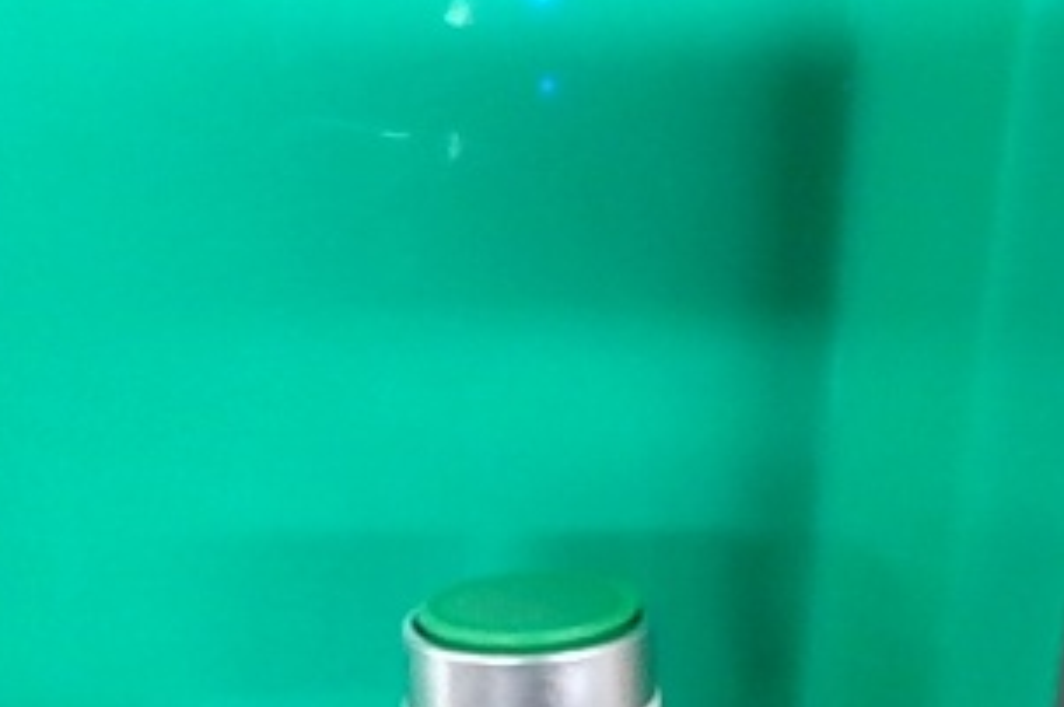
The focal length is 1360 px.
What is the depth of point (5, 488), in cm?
17.7
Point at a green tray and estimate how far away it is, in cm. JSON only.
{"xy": [166, 176], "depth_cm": 16.0}
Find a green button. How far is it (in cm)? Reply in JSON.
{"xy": [505, 614], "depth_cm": 14.6}
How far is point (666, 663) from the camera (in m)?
0.187
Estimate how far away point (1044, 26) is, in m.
0.129
